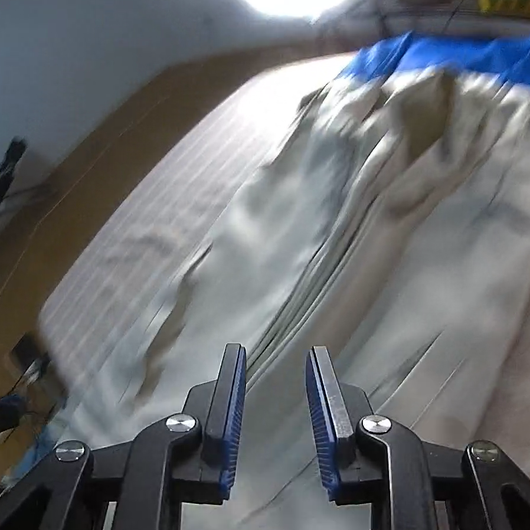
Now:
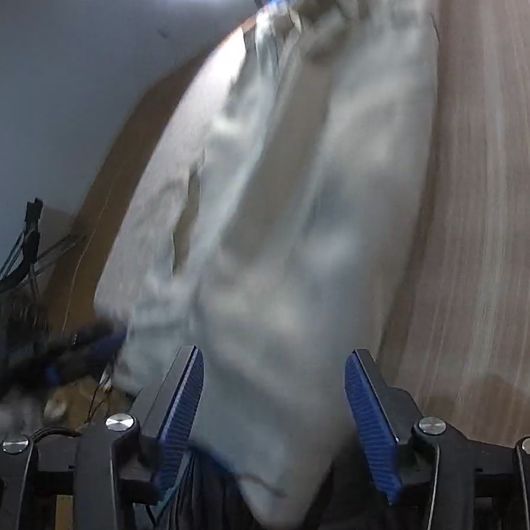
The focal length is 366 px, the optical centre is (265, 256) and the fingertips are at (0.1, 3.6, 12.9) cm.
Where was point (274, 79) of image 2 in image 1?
[329, 205]
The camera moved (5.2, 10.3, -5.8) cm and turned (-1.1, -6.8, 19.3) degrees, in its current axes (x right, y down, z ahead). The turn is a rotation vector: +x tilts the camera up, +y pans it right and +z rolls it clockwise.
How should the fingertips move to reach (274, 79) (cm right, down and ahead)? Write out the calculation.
In image 1: (329, 205)
Lens distortion: too large to triangulate
Estimated depth ≈ 30.0 cm
Right of the camera ≈ 0.8 cm
Down from the camera ≈ -15.8 cm
From the fingertips = (right, down, depth) - fingertips = (0.8, -15.8, 30.0) - (0.1, 3.6, 12.9) = (0.7, -19.4, 17.1) cm
Would the fingertips close on that exact spot? no
